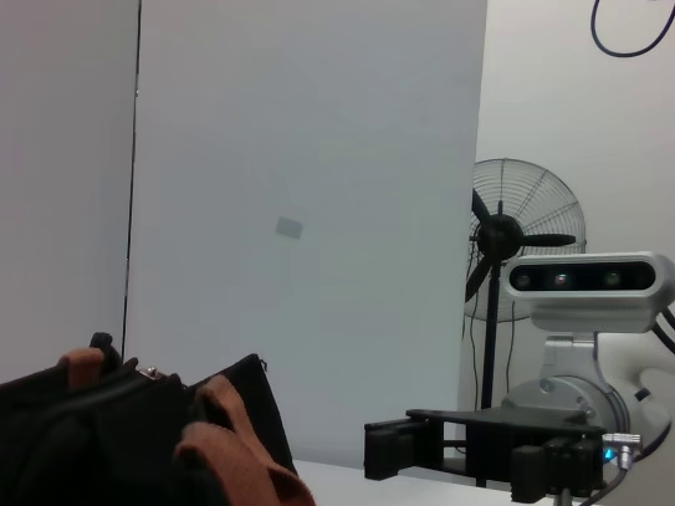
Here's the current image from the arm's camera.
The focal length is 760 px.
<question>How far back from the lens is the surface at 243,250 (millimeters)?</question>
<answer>880 millimeters.</answer>
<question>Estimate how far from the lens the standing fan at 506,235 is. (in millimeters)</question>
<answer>2456 millimeters.</answer>
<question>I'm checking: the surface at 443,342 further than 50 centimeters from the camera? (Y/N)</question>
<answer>Y.</answer>
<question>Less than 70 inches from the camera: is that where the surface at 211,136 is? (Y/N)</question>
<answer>Y.</answer>
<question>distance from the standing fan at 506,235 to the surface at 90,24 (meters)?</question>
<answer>1.845 meters.</answer>
